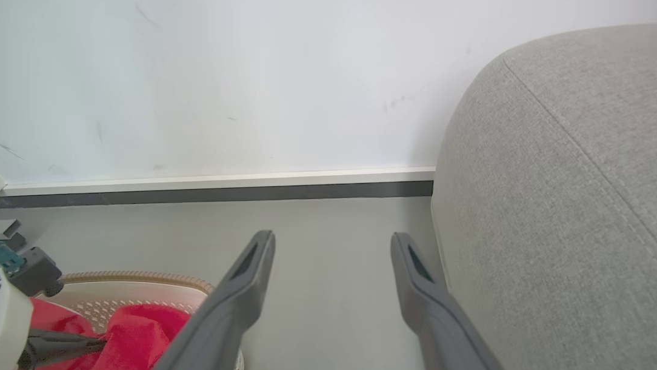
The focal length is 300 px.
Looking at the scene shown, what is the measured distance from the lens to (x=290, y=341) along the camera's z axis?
42.1 cm

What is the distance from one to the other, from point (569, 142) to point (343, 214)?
1.480ft

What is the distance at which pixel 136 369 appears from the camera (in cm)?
32.2

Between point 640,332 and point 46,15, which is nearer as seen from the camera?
point 640,332

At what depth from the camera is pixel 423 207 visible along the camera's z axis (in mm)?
590

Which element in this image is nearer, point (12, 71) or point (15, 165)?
point (12, 71)

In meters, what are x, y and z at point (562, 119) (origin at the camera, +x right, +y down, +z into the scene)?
(0.157, -0.045, 0.197)

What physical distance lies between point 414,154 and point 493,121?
0.300 meters

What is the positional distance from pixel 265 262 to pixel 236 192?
591 millimetres

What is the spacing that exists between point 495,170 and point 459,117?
11.4 cm

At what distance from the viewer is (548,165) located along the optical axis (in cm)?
18.7

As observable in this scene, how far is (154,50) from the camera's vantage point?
1.602 ft

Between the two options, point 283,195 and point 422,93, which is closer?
point 422,93

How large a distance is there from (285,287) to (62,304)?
30.6cm

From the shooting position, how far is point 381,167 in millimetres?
583

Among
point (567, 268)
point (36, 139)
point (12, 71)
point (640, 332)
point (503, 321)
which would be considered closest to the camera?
point (640, 332)

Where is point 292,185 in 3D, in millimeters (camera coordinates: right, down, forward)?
(-74, 1, 613)

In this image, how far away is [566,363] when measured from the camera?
0.129m

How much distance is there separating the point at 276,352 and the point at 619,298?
1.341 ft

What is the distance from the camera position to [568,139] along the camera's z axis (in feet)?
0.607

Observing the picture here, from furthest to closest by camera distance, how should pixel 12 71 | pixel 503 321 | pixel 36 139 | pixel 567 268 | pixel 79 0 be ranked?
pixel 36 139
pixel 12 71
pixel 79 0
pixel 503 321
pixel 567 268

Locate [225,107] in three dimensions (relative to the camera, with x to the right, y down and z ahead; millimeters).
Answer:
(-179, -133, 539)

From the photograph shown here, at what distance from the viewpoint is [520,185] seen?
0.662 ft
